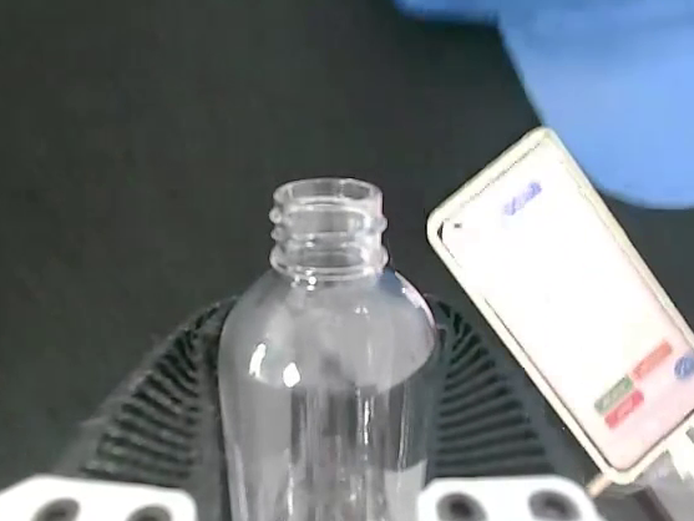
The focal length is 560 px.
Tell me how far into the scene the spot at pixel column 168, row 308 sits, measured from the camera. The camera is 25.9 cm from the spot at pixel column 168, row 308.
Tell me how far into the scene the spot at pixel column 3, row 46 sits, measured from the camera. The camera is 23.9 cm from the spot at pixel column 3, row 46.
Tell me how far into the scene the spot at pixel column 596, row 207 sits, measured from the camera. The camera is 28.1 cm from the spot at pixel column 596, row 207.
Tell me how far into the scene the spot at pixel column 107, row 271 sits, measured from the camera. The camera is 25.5 cm from the spot at pixel column 107, row 271.
Tell me how far into the scene the spot at pixel column 217, row 54 sits, measured from the camera. The camera is 25.8 cm from the spot at pixel column 217, row 54.
Tell me how far into the scene the spot at pixel column 31, row 87 sits, measured from the camera. The camera is 24.3 cm from the spot at pixel column 31, row 87.
